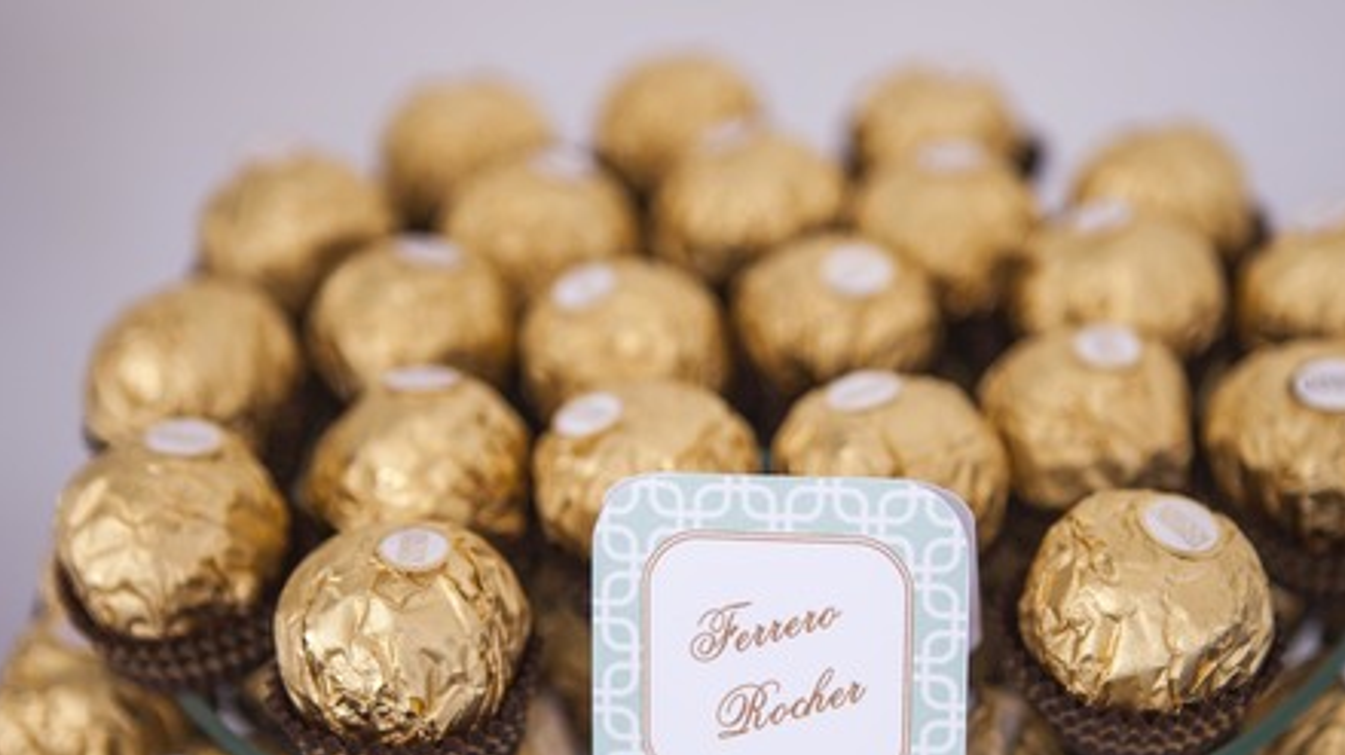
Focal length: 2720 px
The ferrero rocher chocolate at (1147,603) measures 0.031 m across.
